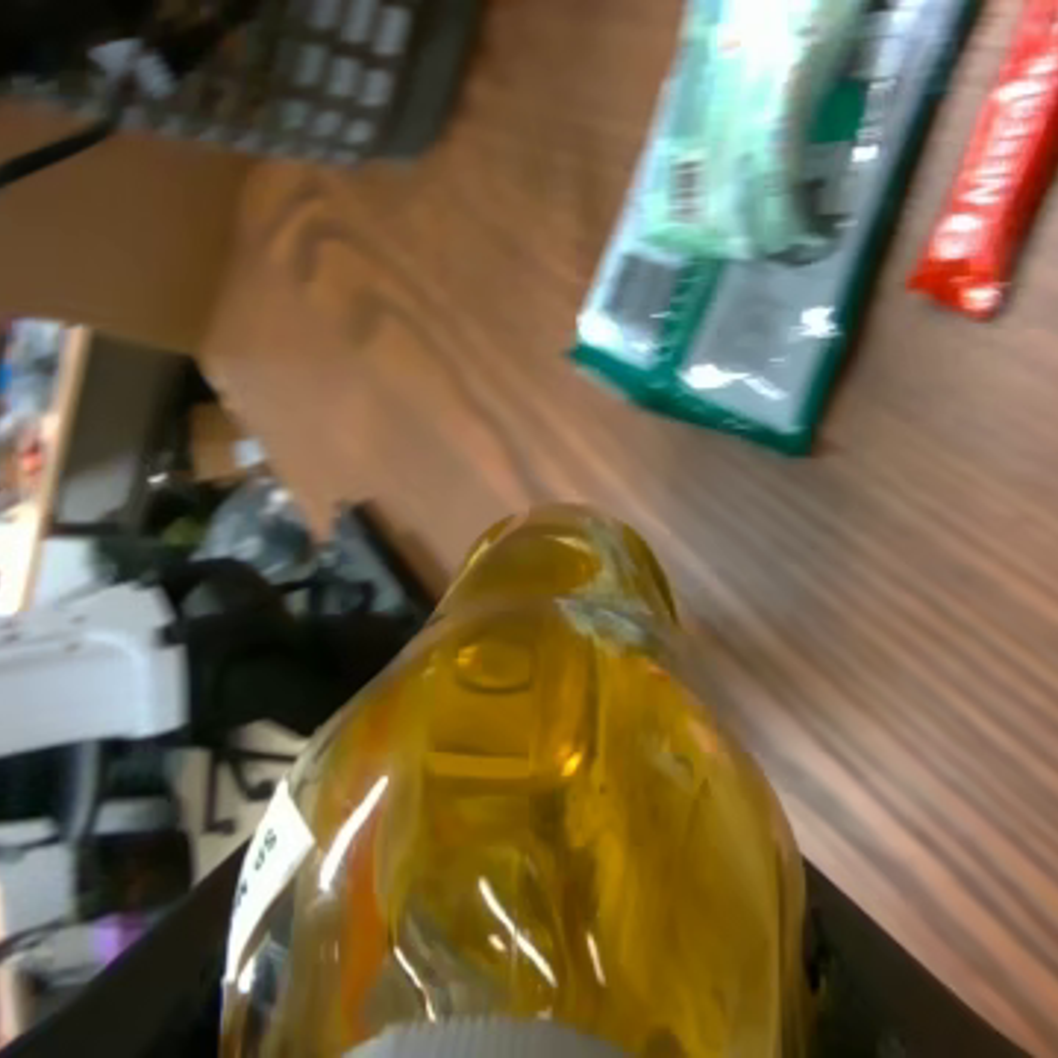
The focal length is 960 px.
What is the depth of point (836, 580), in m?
0.364
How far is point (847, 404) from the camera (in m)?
0.364
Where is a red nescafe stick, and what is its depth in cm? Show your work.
Location: (983, 260)
Opposite edges: (976, 127), (1057, 162)
Size in the image = √((1057 − 976)² + (162 − 127)²) = 88 px
True size ≈ 2.8 cm
Distance = focal length × true size ÷ size in the image = 960 × 2.8 ÷ 88 = 30.5 cm
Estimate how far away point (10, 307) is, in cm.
87.1
